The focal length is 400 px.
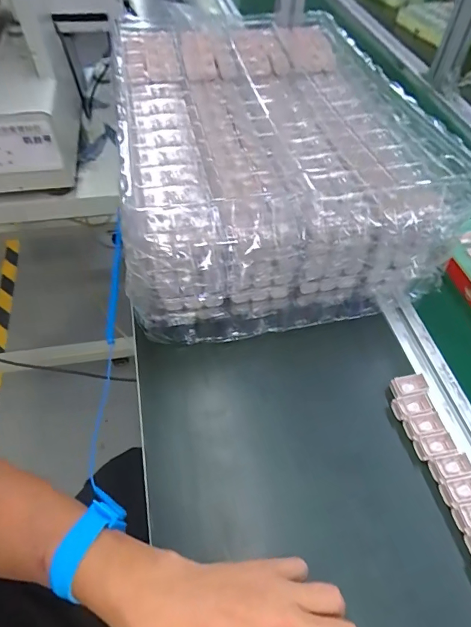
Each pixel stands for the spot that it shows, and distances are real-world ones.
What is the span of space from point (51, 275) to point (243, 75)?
4.273ft

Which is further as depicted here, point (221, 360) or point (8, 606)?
point (221, 360)

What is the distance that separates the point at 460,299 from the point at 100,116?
89.9 cm

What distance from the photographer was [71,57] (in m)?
0.92

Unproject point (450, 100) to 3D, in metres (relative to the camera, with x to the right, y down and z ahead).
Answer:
(0.454, -0.446, 0.887)

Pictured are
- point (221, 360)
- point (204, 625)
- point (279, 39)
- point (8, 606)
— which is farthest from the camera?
point (279, 39)

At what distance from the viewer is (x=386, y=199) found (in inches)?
16.29

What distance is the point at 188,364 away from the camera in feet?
1.47

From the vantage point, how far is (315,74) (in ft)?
2.02

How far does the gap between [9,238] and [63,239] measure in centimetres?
20.2

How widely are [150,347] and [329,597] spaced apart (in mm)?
299

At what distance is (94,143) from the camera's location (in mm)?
899

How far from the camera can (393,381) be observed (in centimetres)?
41.7

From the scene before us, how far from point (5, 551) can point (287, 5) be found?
32.90 inches

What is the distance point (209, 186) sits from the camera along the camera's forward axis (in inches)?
16.64

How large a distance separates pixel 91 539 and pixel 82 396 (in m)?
0.94

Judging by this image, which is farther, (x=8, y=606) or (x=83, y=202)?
(x=83, y=202)

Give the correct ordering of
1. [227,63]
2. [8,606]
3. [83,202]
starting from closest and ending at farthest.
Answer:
[8,606]
[227,63]
[83,202]

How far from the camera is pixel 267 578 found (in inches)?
10.28

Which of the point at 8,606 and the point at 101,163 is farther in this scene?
the point at 101,163

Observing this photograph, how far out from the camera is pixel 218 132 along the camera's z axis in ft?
1.66

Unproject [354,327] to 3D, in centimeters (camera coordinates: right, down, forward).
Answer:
(13.8, 1.7, 46.7)

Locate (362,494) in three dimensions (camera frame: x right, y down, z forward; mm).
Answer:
(118, 170, 362)
